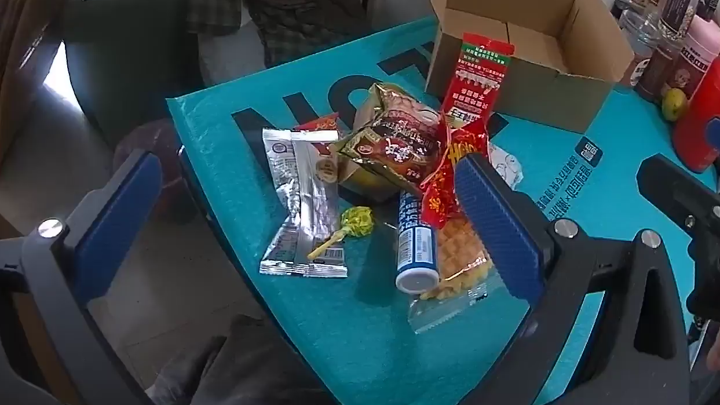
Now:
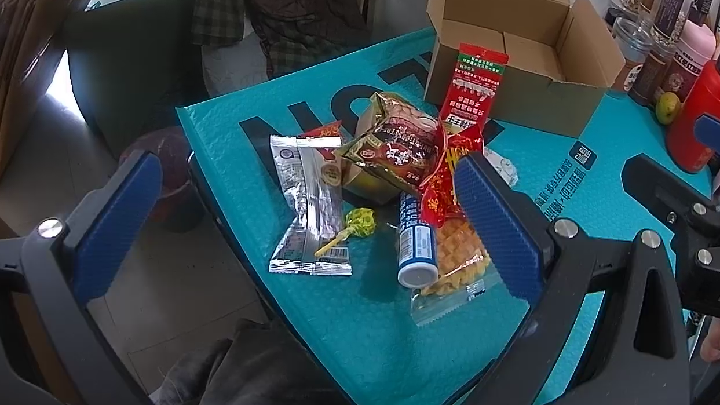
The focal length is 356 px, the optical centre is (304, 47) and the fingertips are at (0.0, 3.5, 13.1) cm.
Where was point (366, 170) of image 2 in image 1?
[363, 167]
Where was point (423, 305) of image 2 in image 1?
[422, 310]
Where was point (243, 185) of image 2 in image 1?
[233, 180]
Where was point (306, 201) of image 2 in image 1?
[299, 199]
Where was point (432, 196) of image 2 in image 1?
[433, 195]
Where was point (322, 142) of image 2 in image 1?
[317, 136]
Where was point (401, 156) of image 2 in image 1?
[401, 152]
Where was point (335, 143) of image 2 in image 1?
[331, 137]
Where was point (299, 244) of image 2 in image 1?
[292, 245]
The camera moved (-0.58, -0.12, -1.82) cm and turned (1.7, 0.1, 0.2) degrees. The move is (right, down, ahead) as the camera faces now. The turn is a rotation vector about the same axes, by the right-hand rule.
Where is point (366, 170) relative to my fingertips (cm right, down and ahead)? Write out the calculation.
Match in image 1: (363, 167)
Lens distortion: small
Corrected for the turn = (363, 167) rotated by (-1.7, -0.1, -0.2) degrees = (363, 179)
Disparity in y = 179 - 170 = 9 px, too small to triangulate
Depth ≈ 27.7 cm
Right of the camera ≈ 5.1 cm
Down from the camera ≈ 10.1 cm
Offset = (right, down, depth) - fingertips = (5.1, 10.1, 27.7) - (0.0, 3.5, 13.1) = (5.1, 6.6, 14.6) cm
Between the fingers? no
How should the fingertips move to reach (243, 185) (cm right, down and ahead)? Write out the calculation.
Match in image 1: (233, 180)
Lens distortion: small
Corrected for the turn = (233, 180) rotated by (-1.7, -0.1, -0.2) degrees = (232, 192)
Disparity in x = 232 - 243 = -11 px
Pixels from centre = 232 - 304 = -72 px
Depth = (focal length · move right - pixels from centre · move ahead) / disparity = (356 · (-0.58) - (-72) · (-1.82)) / (-11) = (-206.48 - 131.04) / (-11) = -337.52 / (-11) = 30.7 cm
Right of the camera ≈ -5.6 cm
Down from the camera ≈ 12.7 cm
Offset = (right, down, depth) - fingertips = (-5.6, 12.7, 30.7) - (0.0, 3.5, 13.1) = (-5.6, 9.2, 17.6) cm
Between the fingers? no
